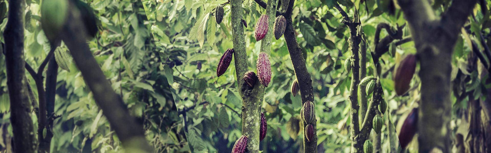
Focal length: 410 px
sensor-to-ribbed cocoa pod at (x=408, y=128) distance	5.9 feet
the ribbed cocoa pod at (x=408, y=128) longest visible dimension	0.6 feet
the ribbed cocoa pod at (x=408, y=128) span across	0.2 feet
